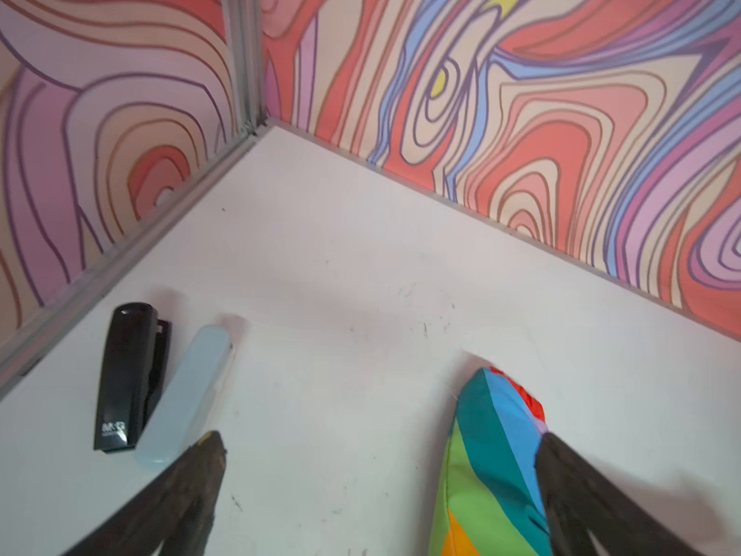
Q1. Find the displacement vector from the gripper fingertips to the black stapler, in mm, with components along the camera axes, x right, y forward, z up.
A1. (-180, 135, -20)

